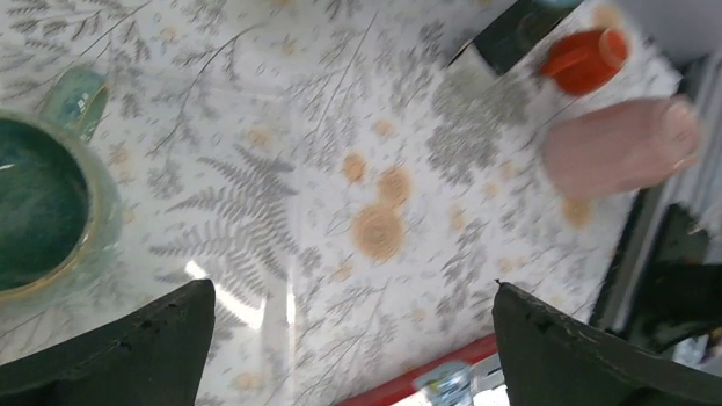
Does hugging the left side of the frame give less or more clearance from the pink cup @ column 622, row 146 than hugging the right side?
more

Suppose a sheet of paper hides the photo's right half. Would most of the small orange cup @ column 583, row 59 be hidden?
yes

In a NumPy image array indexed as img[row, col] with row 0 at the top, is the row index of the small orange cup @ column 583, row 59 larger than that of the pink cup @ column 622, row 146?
no

